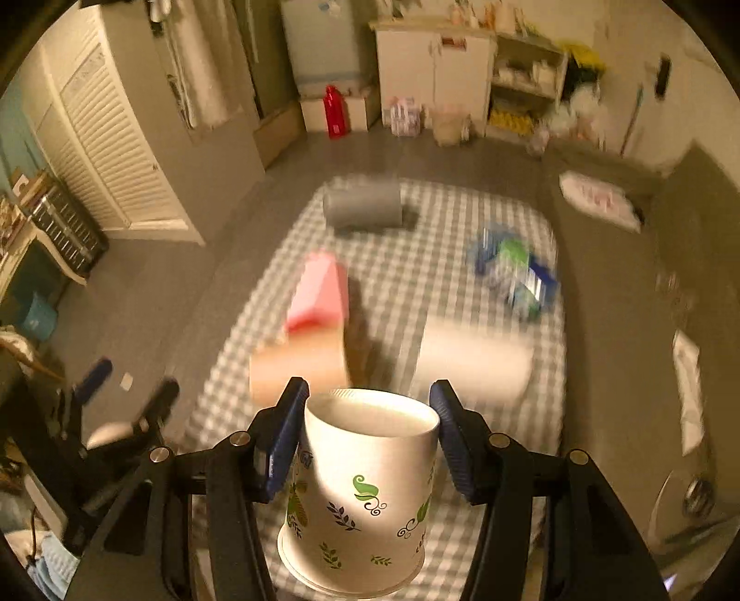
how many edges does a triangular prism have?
Nine edges

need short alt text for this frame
A robot gripper holds a leaf-patterned paper cup above a checked table in a cluttered room.

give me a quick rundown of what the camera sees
A gripper is holding a white paper cup with green leaf prints over a table with a grey and white checked cover. Several blurry items lie on the table, including grey, orange-brown and white cylinders, a pink object and a blue and green crinkly item. Behind it are a grey floor, a low white cabinet and some household clutter.

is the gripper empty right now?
No, it has a cup between its fingers.

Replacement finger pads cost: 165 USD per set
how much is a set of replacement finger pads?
A set costs 165 USD.

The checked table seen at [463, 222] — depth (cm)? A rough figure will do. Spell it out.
forty centimetres

